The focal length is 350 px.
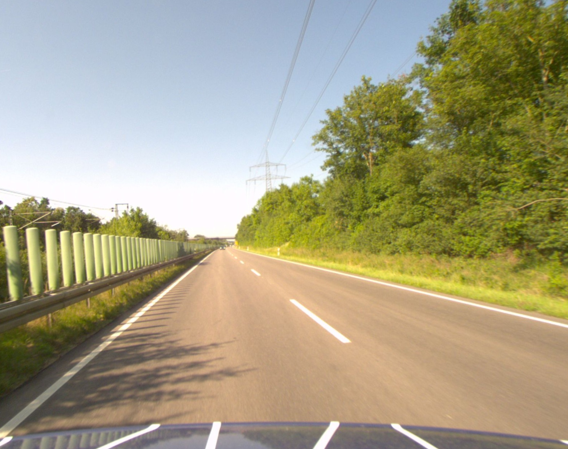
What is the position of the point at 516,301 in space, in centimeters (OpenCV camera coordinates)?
(571, 200, 1010)

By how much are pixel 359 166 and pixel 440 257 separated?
501 inches

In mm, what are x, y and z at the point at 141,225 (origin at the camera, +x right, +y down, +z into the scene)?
(-10476, 61, 23798)

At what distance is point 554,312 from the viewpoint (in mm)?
8069

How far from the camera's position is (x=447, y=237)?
1606 centimetres

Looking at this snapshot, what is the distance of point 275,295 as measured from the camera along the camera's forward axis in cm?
1118

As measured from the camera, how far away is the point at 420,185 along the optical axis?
18857 mm

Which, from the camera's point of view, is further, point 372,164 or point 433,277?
point 372,164

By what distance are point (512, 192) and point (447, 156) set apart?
13.1ft

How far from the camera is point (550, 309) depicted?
834 cm

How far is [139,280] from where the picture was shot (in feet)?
38.2

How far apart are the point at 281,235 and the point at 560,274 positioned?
49020mm

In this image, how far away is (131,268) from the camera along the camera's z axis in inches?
468

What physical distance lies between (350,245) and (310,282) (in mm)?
14227

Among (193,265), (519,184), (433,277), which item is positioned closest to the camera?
(519,184)

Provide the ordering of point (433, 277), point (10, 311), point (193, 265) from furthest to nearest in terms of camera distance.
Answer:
point (193, 265) → point (433, 277) → point (10, 311)

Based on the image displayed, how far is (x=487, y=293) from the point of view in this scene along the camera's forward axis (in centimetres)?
1185

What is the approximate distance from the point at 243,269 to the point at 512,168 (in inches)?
557

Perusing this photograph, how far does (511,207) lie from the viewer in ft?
42.5

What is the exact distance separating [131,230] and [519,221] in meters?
20.5

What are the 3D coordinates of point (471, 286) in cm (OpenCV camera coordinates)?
(580, 206, 1249)

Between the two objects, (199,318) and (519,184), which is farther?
(519,184)

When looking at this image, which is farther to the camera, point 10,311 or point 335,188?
point 335,188
